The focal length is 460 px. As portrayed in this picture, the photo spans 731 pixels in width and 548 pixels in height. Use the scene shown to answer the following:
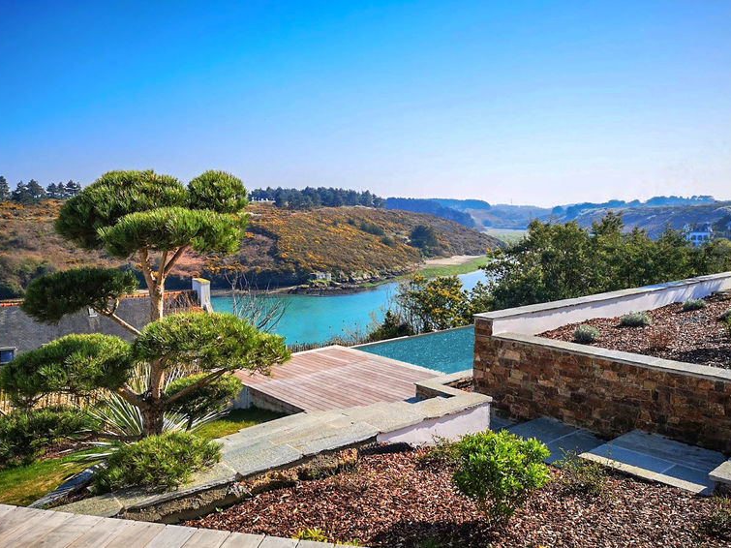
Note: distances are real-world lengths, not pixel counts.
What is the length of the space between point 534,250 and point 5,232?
30752 mm

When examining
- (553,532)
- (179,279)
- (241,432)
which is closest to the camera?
(553,532)

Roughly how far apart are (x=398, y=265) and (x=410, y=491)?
3443 centimetres

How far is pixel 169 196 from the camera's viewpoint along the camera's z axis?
342 cm

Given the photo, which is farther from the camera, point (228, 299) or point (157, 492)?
point (228, 299)

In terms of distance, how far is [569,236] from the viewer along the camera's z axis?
43.7 ft

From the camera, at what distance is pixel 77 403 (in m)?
4.89

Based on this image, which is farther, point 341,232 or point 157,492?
point 341,232

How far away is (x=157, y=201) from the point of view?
3.36m

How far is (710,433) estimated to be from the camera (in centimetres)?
393

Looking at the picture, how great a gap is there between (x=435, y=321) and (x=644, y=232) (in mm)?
8278

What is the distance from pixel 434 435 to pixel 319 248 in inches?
1239

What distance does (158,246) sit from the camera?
310 cm

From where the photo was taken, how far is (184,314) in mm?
3125

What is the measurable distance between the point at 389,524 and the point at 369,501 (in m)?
0.26

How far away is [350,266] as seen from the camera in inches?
1306

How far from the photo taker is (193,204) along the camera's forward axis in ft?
11.9

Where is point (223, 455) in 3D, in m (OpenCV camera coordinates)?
(-0.93, 1.18, 2.98)

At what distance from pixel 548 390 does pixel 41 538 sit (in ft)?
15.2

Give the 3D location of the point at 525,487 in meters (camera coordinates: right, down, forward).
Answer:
(0.76, 1.01, 2.21)

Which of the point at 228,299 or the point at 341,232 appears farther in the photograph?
the point at 341,232

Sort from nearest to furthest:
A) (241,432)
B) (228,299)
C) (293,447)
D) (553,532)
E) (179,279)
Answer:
(553,532) < (293,447) < (241,432) < (228,299) < (179,279)

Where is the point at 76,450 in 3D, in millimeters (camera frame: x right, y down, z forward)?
(-3196, 1950, 5037)
